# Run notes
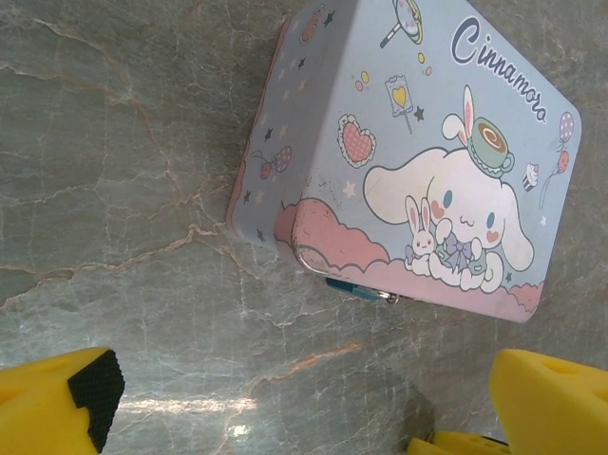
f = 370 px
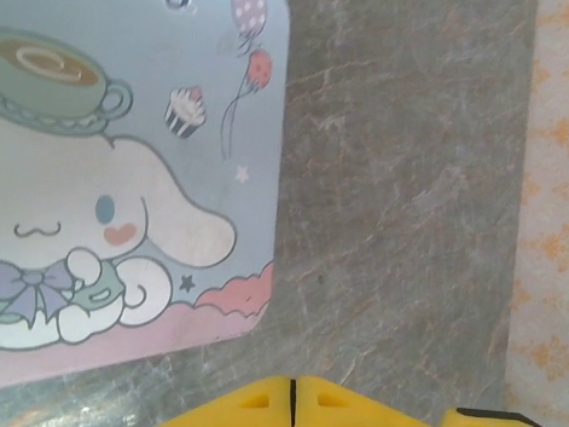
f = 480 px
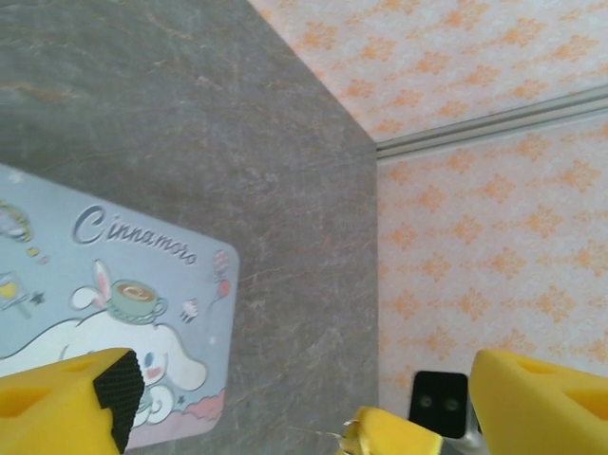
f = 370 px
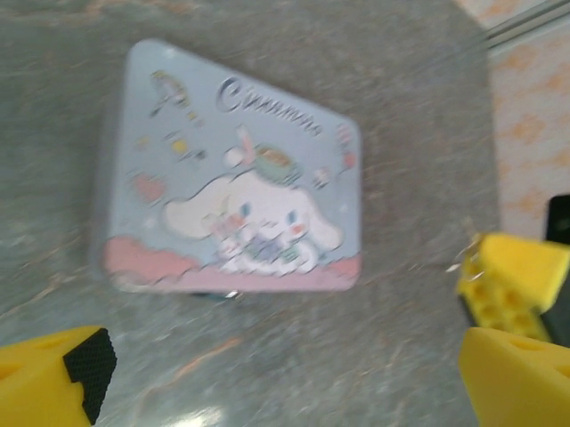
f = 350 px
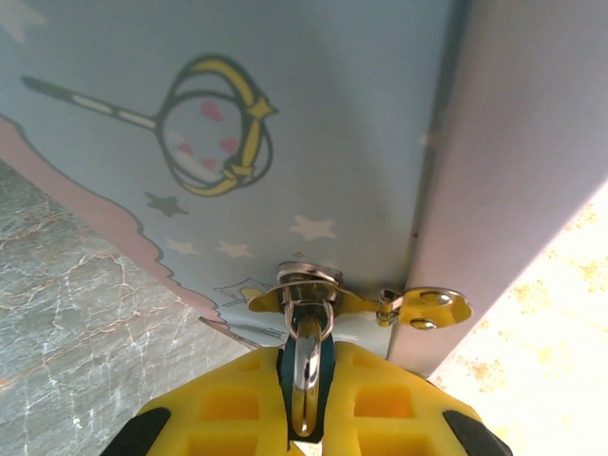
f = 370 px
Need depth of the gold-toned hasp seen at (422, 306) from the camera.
approximately 0.070 m

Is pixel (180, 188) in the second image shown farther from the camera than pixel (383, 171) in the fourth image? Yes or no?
no

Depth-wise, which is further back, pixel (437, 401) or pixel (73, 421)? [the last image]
pixel (73, 421)

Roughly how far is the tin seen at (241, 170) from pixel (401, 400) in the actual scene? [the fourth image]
approximately 0.340 m

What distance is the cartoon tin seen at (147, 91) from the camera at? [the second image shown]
approximately 0.138 m

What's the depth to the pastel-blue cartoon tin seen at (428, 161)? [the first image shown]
approximately 0.156 m

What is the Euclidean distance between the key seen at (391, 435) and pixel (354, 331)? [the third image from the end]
approximately 0.449 m

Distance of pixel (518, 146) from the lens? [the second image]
approximately 0.541 m

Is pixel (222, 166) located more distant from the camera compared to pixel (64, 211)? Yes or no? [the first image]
yes

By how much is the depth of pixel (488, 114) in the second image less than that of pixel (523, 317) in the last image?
0.099 m

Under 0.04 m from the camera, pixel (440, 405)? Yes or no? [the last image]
no

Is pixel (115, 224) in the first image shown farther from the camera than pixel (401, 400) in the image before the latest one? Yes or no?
no

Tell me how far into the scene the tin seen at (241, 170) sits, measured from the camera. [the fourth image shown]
approximately 0.206 m

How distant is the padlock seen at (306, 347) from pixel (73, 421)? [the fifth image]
approximately 0.156 m

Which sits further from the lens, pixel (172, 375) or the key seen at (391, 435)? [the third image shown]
pixel (172, 375)

